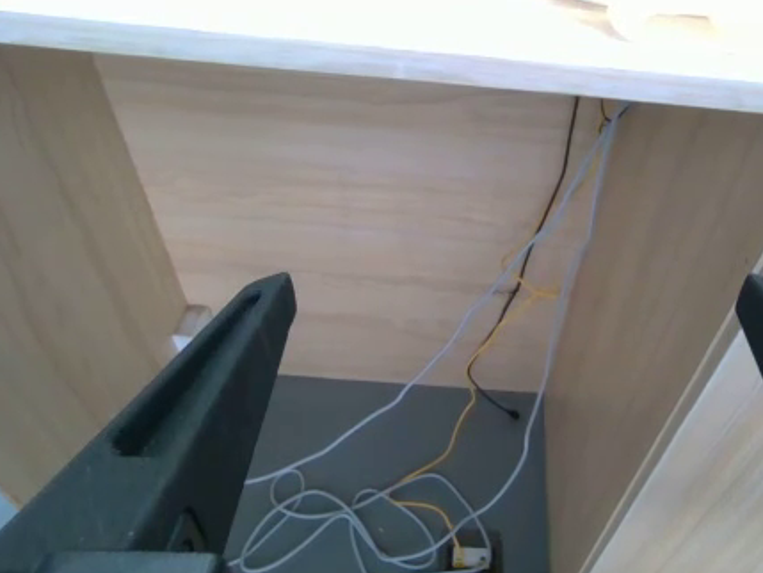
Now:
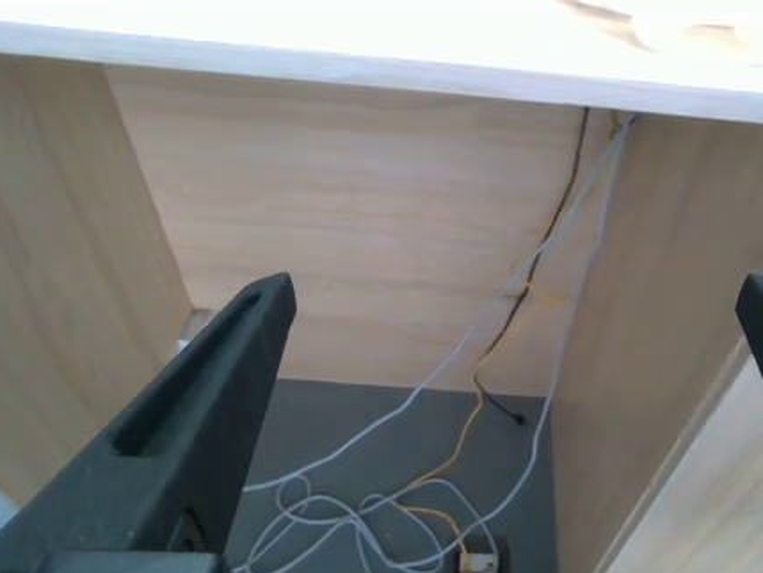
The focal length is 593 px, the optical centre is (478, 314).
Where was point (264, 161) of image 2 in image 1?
[255, 155]
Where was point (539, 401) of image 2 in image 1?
[532, 396]
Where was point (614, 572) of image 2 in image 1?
[602, 565]
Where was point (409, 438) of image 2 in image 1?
[403, 433]
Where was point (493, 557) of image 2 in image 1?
[486, 551]
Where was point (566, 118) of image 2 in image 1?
[555, 112]
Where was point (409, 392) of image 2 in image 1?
[402, 387]
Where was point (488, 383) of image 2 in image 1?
[481, 379]
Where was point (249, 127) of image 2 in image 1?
[241, 121]
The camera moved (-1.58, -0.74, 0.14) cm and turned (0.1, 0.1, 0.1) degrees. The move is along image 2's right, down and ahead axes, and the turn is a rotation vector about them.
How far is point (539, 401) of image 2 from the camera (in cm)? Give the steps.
Same point in image 1: (532, 396)
Lens distortion: small
Without the rotation = (532, 396) rotated by (-0.1, -0.1, -0.1) degrees = (531, 397)
Parallax in x = 531 - 539 = -8 px, too small to triangulate
Depth ≈ 133.8 cm
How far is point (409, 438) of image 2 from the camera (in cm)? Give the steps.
Same point in image 1: (403, 433)
Lens distortion: small
Without the rotation = (403, 433) rotated by (-0.1, -0.1, -0.1) degrees = (402, 434)
Parallax in x = 402 - 409 = -7 px, too small to triangulate
Depth ≈ 126.7 cm
